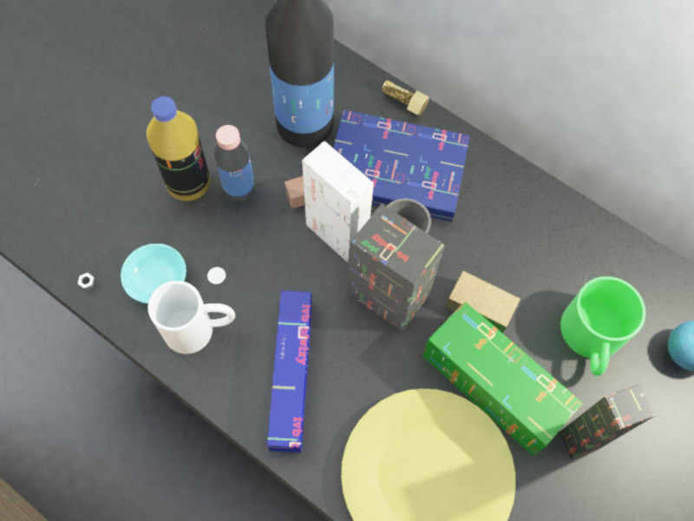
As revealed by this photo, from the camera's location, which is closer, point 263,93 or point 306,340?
point 306,340

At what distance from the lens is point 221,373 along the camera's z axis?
105.6 centimetres

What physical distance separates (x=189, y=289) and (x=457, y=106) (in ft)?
2.053

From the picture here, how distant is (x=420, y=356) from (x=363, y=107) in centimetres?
41.0

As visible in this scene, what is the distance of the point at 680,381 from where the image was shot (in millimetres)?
1063

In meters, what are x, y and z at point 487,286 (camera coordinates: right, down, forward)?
(0.192, 0.036, 1.074)

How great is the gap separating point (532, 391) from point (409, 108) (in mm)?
477

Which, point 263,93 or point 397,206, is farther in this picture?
point 263,93

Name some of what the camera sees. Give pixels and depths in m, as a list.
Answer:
- plate (428,462): 1.010 m
- bottle (233,164): 1.068 m
- coin (216,275): 1.110 m

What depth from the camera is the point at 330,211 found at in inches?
40.69

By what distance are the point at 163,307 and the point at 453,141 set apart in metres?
0.485

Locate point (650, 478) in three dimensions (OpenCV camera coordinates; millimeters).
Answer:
(389, 280, 1010)

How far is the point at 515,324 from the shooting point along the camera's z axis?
1.092 metres

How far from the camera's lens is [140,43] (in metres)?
1.273

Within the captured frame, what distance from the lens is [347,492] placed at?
97.9 cm

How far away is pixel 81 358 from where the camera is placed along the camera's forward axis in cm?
195.5

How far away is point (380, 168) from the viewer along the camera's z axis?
3.780ft

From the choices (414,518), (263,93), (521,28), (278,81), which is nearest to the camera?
(414,518)
